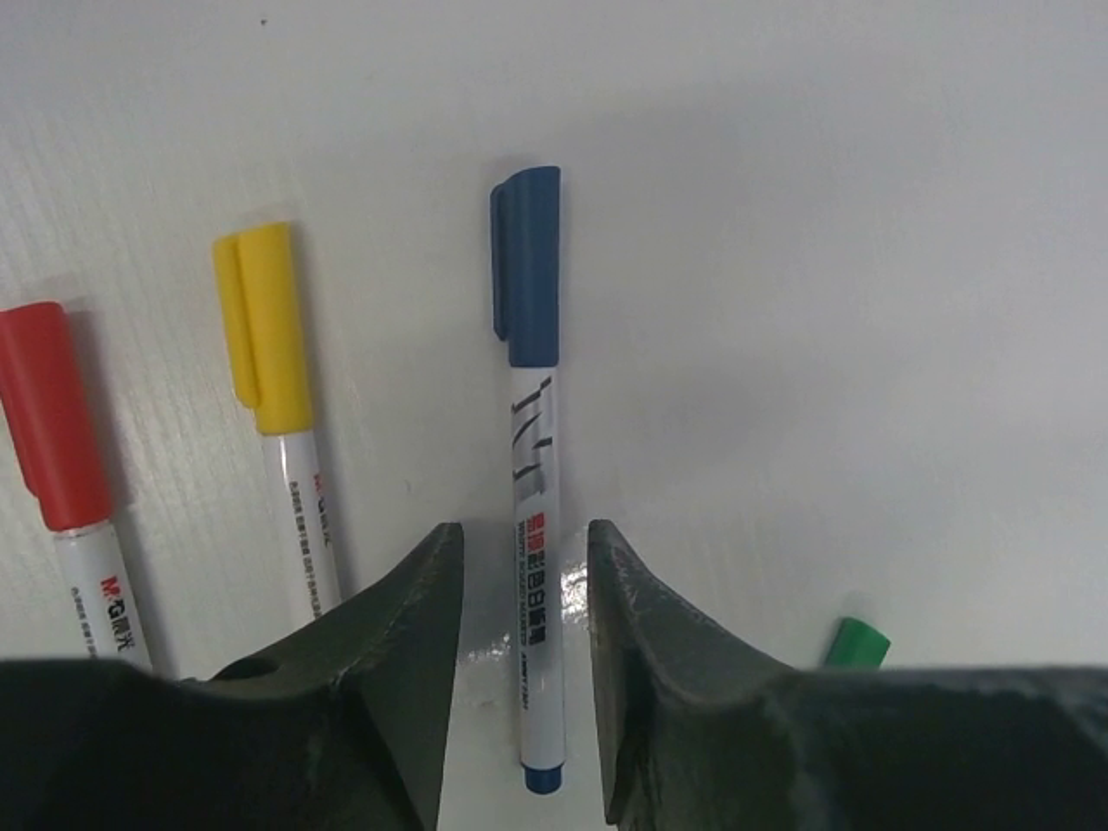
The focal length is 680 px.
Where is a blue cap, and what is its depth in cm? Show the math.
Pixel: (525, 206)
Edges: (525, 170), (525, 366)
Apparent size = 366 - 170 = 196 px
Actual size: about 4.0 cm
Depth = focal length * actual size / apparent size = 680 * 4.0 / 196 = 13.9 cm
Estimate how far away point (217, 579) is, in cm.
14.1
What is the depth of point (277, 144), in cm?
13.4
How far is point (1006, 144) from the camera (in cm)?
17.5
